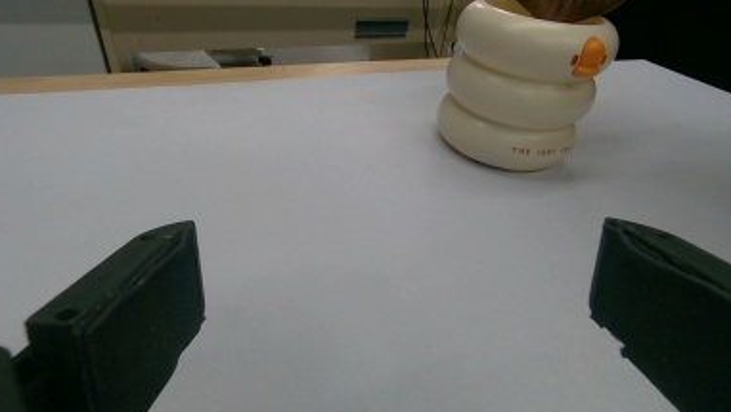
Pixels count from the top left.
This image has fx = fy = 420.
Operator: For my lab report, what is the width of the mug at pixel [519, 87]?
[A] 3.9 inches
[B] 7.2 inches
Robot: [A] 3.9 inches
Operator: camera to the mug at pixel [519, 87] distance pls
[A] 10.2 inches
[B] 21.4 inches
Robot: [A] 10.2 inches
